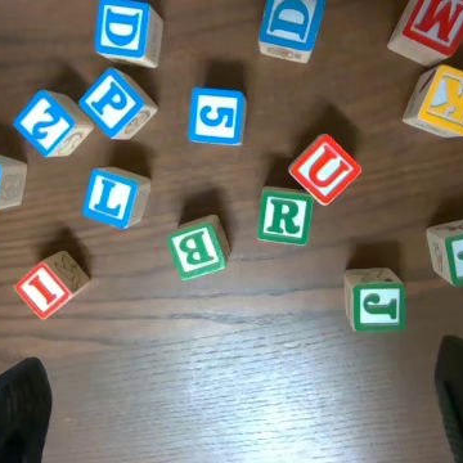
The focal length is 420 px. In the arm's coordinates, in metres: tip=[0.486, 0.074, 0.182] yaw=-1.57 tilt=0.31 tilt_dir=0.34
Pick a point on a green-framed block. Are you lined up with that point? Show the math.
Green-framed block: pixel (286, 217)
Spot straight below the gripper: (259, 243)
Gap right in the image ≈ 0.016 m
Gap up in the image ≈ 0.021 m
Image right, in the arm's axes = (cos(yaw), sin(yaw)) = (cos(-1.57), sin(-1.57)) = (0.001, -1.000)
Image up, in the arm's axes = (-sin(yaw), cos(yaw)) = (1.000, 0.001)
Move = gap right × image right + gap up × image up = 0.016 × (0.001, -1.000) + 0.021 × (1.000, 0.001) = (0.021, -0.016) m
New position = tip + move = (0.486, 0.074) + (0.021, -0.016) = (0.507, 0.058) m
Length of the move = √(0.021² + (-0.016)²) = 0.026 m
Lined up (within 0.02 m)? 0.026 ≥ 0.02, so no
